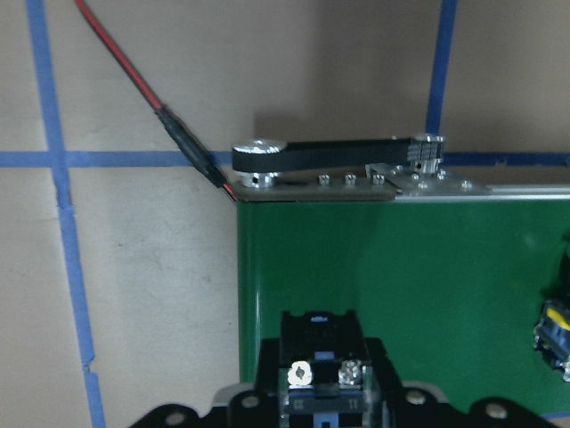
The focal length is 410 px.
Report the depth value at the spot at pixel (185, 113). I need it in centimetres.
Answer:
Roughly 25.3 centimetres.
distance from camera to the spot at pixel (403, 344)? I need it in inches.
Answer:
Roughly 9.4 inches.
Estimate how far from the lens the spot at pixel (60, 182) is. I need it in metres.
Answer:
Roughly 0.258 metres.
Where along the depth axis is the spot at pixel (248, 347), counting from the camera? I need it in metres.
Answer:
Roughly 0.229 metres.
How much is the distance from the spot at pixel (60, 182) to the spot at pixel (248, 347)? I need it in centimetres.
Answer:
Roughly 15.6 centimetres.
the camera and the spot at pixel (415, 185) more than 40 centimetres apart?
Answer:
No.
